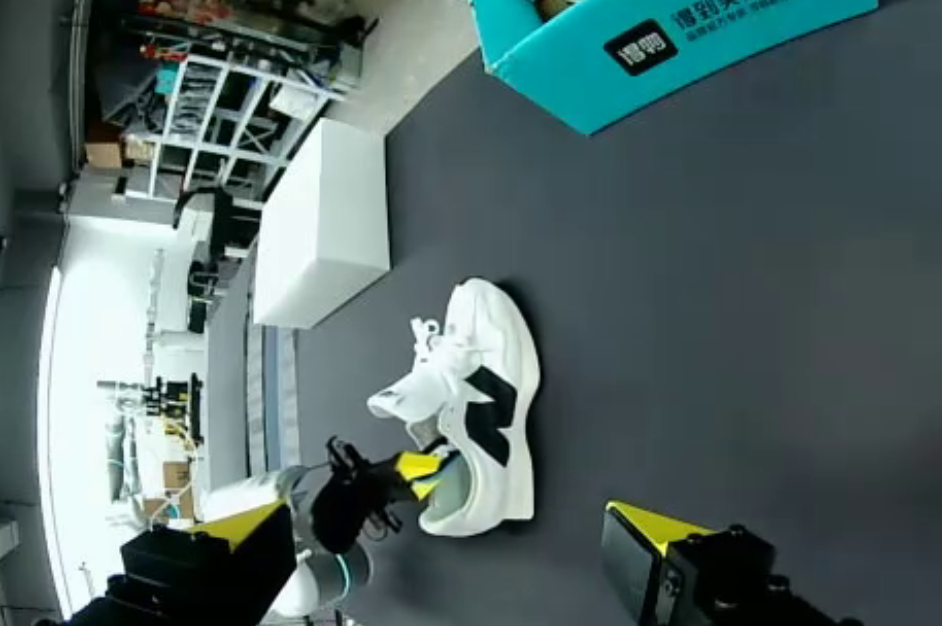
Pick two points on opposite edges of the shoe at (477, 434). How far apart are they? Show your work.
Actual span ≈ 24.2 cm
Edge pixels: (428, 322), (515, 520)
Span in the image = √((515 - 428)² + (520 - 322)²) = 216 px
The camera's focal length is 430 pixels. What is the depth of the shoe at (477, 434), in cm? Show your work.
Depth = focal length · actual span / span in the image = 430 · 24.2 / 216 = 48.2 cm
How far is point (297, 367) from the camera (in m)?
1.061
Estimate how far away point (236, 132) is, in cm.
341.4
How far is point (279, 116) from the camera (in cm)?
382.3
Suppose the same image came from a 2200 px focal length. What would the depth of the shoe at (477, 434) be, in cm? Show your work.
Depth = focal length · actual span / span in the image = 2200 · 24.2 / 216 = 246.5 cm
